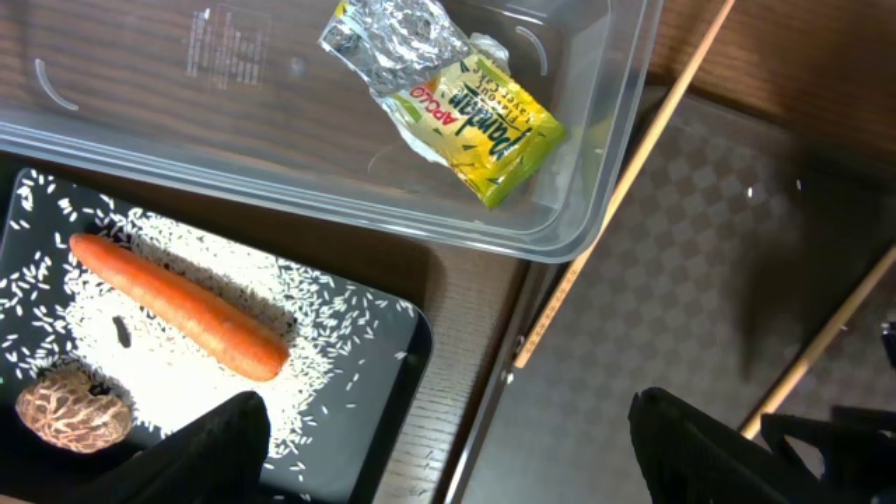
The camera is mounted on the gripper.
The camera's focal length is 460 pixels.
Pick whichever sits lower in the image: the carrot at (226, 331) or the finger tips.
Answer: In the image, the finger tips appear lower than the carrot at (226, 331).
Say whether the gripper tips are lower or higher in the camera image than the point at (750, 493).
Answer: The gripper tips are higher in the camera image.
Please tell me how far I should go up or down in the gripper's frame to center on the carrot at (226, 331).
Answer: It's 8.1 cm down in the gripper's frame.
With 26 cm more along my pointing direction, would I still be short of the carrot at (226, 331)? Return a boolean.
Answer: false
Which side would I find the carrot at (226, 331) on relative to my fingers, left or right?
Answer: My answer: left.
